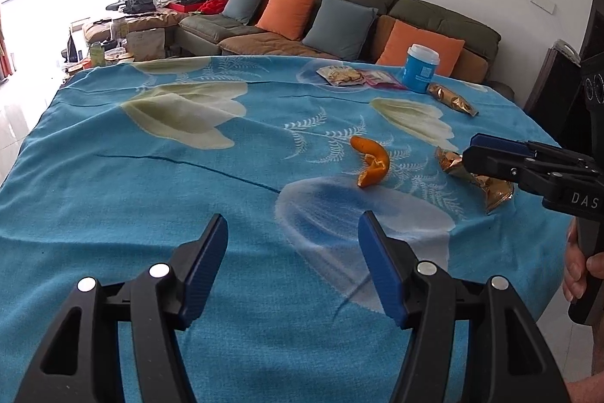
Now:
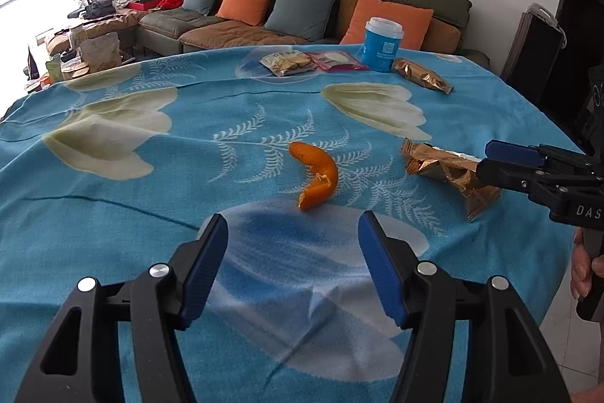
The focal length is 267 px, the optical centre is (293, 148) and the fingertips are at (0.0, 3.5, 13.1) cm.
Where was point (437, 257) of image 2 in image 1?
[459, 237]
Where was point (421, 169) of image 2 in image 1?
[451, 166]
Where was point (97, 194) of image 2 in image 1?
[180, 157]
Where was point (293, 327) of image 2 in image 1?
[358, 268]
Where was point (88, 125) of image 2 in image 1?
[171, 100]
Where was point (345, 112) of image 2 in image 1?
[390, 121]
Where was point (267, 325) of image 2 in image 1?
[339, 264]
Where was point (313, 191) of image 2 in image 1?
[373, 172]
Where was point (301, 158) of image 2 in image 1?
[361, 148]
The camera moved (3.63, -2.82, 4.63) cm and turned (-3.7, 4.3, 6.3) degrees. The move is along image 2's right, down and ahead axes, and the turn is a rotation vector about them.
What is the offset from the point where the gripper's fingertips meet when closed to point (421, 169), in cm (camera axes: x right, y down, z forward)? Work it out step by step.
Match in image 1: (451, 166)
Lens distortion: significant, but it mostly cancels in the depth
With the camera's turn undone = (451, 166) rotated by (3.7, -4.3, -6.3) degrees = (425, 133)
Disparity in y = 133 - 169 = -36 px
Pixels from centre = 133 - 148 = -15 px
Depth = (focal length * move down - pixels from centre * move ahead) / disparity = (267 * (-2.82) - (-15) * 4.63) / (-36) = (-752.94 - (-69.45)) / (-36) = -683.49 / (-36) = 19.0 cm
Right of the camera: about 10.0 cm
Down from the camera: about 1.6 cm
Offset = (right, down, depth) - fingertips = (10.0, 1.6, 19.0) - (0.0, 3.5, 13.1) = (10.0, -1.9, 5.9) cm
Between the fingers? no
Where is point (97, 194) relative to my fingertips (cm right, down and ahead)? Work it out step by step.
Match in image 1: (180, 157)
Lens distortion: too large to triangulate
Depth by eye: about 15.5 cm
Right of the camera: about -14.5 cm
Down from the camera: about 3.4 cm
Offset = (right, down, depth) - fingertips = (-14.5, 3.4, 15.5) - (0.0, 3.5, 13.1) = (-14.5, -0.1, 2.4) cm
Between the fingers? no
